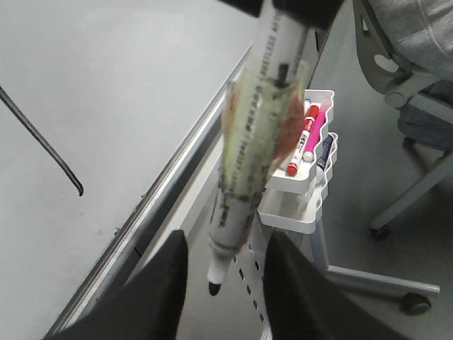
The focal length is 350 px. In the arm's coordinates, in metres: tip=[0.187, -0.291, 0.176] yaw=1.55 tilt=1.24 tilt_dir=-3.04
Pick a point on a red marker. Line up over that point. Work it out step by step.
Red marker: at (291, 170)
Going straight down, the gripper lands at: (229, 262)
Offset right in the picture: about 0.024 m
Offset up in the picture: about 0.262 m
Picture right, in the arm's axes = (cos(yaw), sin(yaw)) = (cos(1.55), sin(1.55)) = (0.021, 1.000)
Picture up, in the arm's axes = (-sin(yaw), cos(yaw)) = (-1.000, 0.021)
Move = offset right * picture right + offset up * picture up = 0.024 * (0.021, 1.000) + 0.262 * (-1.000, 0.021) = (-0.261, 0.030) m
Goal = tip + move = (0.187, -0.291) + (-0.261, 0.030) = (-0.074, -0.261) m
Length of the move = sqrt((-0.261)^2 + 0.030^2) = 0.263 m
Lined up before moving (within 0.02 m)? 0.263 >= 0.02, so no
